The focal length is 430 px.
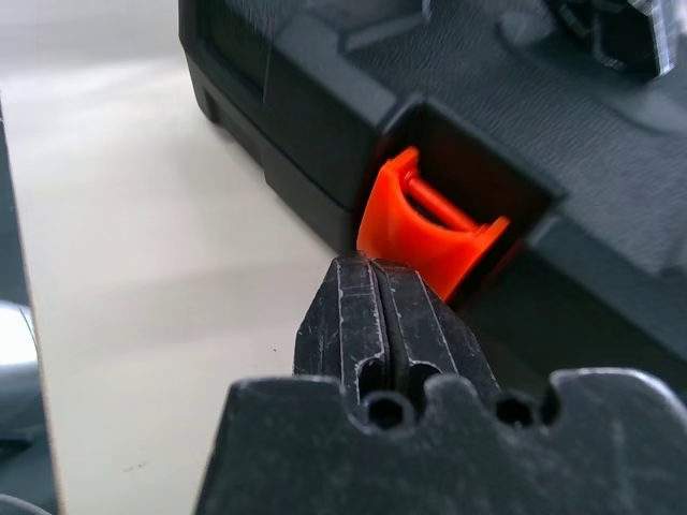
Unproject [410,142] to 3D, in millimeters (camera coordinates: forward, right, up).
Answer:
(95, 16, 25)

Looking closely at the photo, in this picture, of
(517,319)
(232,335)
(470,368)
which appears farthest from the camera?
(232,335)

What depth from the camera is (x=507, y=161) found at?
8.4cm

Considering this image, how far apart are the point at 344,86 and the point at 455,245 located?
0.043m

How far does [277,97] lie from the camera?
0.354ft

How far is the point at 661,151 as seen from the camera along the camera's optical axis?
0.319 ft

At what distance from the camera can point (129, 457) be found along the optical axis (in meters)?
0.093

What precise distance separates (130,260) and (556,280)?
0.361 feet

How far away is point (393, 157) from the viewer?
3.73 inches

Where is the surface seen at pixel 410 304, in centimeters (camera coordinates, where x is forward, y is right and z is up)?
(7.5, 1.3, -0.9)

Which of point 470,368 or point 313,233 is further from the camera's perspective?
point 313,233

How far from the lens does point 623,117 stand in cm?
10.2

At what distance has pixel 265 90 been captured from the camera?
110mm

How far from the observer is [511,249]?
8.4cm

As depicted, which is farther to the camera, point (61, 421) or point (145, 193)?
point (145, 193)

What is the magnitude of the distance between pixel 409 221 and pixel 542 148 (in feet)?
0.108

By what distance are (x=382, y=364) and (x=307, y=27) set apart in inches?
3.25
